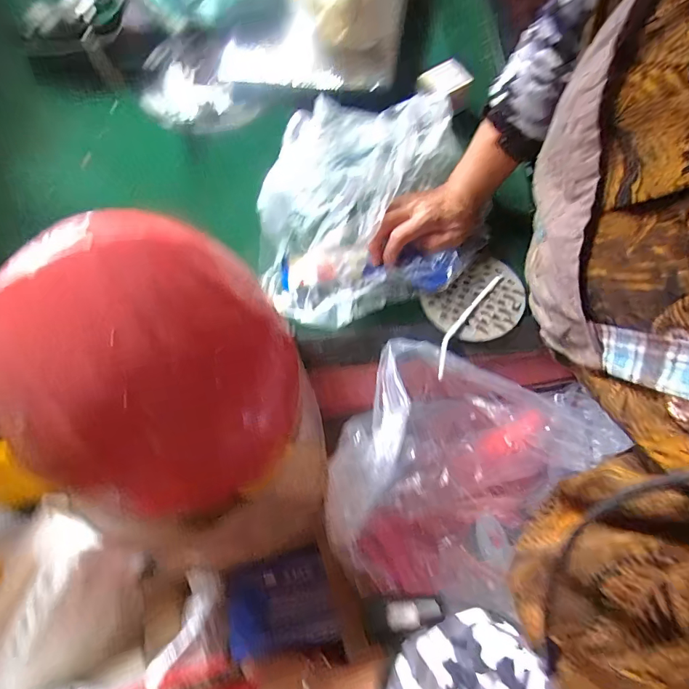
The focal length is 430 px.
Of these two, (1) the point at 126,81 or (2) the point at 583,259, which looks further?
(1) the point at 126,81

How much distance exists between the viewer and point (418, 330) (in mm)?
449

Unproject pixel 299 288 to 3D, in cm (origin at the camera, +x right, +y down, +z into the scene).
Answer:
(-4.9, -6.0, 46.3)

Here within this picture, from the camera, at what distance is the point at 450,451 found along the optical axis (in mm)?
445

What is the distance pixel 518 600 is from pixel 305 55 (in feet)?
1.996

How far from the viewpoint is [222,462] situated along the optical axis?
0.302m

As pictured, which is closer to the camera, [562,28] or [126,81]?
[562,28]

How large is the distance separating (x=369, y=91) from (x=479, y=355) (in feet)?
1.141

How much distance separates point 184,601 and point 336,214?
448 mm

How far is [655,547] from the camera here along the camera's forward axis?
8.66 inches

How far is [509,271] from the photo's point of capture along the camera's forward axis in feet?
1.575

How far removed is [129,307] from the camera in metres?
0.252

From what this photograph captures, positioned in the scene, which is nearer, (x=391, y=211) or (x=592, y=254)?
(x=592, y=254)

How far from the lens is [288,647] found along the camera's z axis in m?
0.464

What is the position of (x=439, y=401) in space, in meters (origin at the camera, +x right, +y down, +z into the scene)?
(0.100, 0.060, 0.453)

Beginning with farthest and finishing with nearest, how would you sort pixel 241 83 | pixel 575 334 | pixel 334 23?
pixel 241 83, pixel 334 23, pixel 575 334

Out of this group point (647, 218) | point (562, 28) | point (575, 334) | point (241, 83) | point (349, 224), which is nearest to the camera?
point (647, 218)

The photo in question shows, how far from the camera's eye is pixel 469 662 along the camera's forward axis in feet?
0.978

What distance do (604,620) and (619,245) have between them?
20.4 centimetres

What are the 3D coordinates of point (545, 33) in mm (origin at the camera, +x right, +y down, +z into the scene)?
(167, -259, 358)

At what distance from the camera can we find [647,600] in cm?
20.7

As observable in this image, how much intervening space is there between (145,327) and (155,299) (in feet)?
0.060

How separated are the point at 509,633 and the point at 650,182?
11.91 inches
